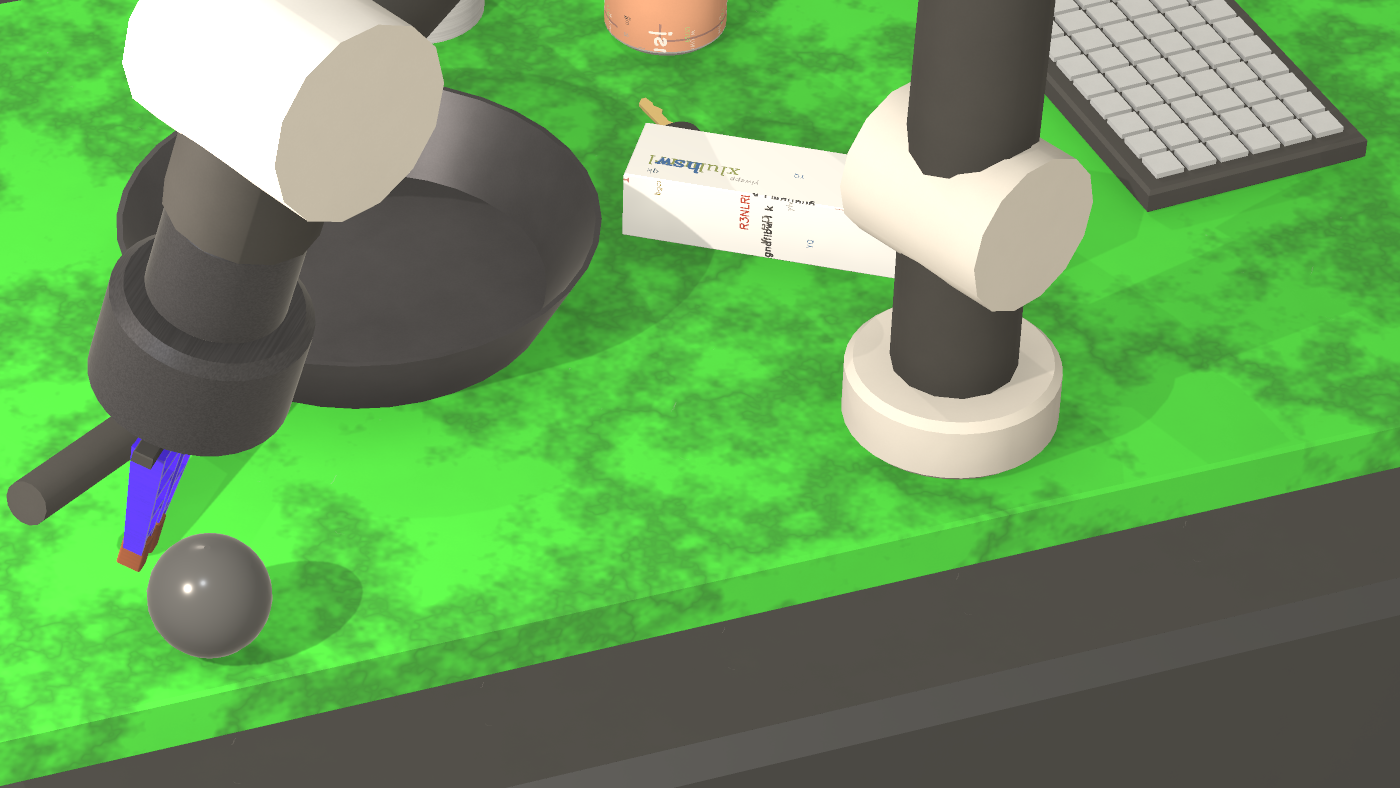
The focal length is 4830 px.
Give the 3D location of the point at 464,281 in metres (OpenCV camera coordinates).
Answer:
(-0.118, -0.056, 2.422)

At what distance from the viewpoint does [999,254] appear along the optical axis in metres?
2.23

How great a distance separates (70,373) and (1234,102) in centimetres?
63.2

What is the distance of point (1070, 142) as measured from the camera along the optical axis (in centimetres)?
253.8

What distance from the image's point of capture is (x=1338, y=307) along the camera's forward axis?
95.74 inches

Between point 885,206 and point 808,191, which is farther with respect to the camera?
point 808,191

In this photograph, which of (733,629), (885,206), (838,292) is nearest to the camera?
(885,206)

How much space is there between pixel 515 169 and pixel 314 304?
0.14 metres

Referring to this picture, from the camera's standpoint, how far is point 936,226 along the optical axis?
223.6 centimetres

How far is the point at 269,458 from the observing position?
2315 mm

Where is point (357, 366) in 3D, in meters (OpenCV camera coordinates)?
(-0.163, -0.013, 2.300)

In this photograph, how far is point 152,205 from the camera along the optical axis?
2420mm

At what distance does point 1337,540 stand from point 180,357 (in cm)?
153.1

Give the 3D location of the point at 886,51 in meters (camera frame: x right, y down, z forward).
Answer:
(0.100, -0.184, 2.599)

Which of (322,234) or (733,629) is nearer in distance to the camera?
(322,234)

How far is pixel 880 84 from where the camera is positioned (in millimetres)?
2575

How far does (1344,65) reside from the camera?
2.60m

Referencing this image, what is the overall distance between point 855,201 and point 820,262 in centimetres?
17.5

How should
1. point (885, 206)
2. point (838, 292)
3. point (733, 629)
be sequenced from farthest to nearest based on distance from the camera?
point (733, 629)
point (838, 292)
point (885, 206)

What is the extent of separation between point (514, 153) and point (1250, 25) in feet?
1.38

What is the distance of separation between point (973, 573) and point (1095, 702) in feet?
4.47

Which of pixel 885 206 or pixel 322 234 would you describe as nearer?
pixel 885 206

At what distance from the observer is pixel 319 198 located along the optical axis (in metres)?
1.76
